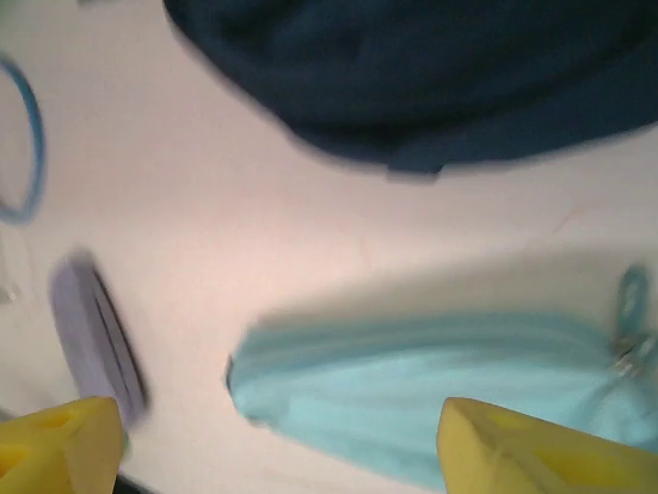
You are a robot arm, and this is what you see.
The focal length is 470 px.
From the fingertips, the distance to the light-blue pencil case near x=431, y=380 comes to 0.15 m.
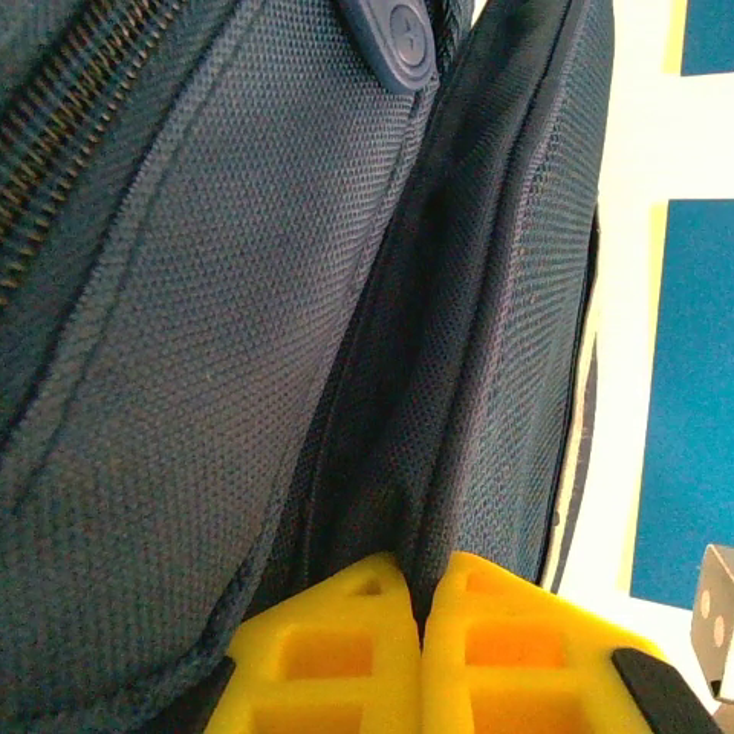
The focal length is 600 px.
From the fingertips, the distance to the navy fabric near x=444, y=398 comes to 0.03 m.
